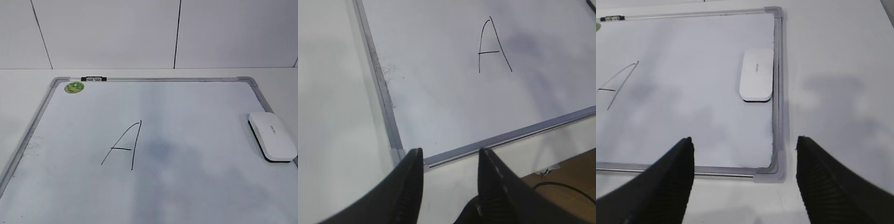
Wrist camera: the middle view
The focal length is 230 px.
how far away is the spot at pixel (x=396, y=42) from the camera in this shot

Approximately 42.6 centimeters

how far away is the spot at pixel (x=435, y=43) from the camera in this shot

Approximately 43.8 centimeters

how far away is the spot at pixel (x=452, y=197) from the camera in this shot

Approximately 33.1 centimeters

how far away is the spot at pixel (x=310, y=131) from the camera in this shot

Approximately 34.1 centimeters

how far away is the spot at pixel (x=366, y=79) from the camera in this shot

Approximately 39.0 centimeters

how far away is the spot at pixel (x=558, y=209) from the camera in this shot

Approximately 6.8 centimeters

